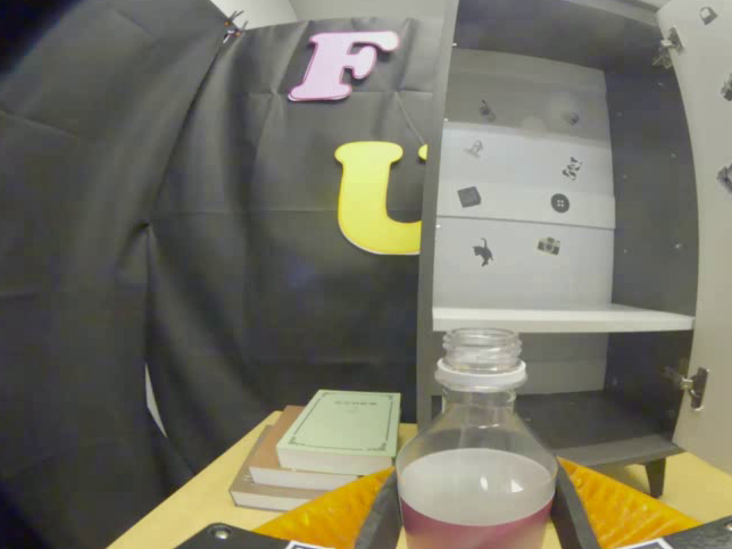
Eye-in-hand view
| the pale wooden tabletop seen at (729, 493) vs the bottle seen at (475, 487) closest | the bottle |
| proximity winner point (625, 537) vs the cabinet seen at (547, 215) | point (625, 537) |
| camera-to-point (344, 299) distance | 0.868 m |
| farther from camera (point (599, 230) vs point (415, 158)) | point (415, 158) |
